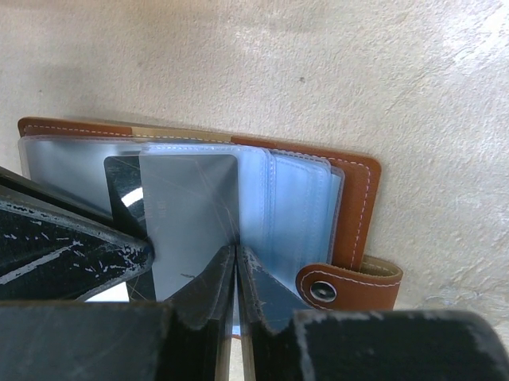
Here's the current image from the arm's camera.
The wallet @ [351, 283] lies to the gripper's right.
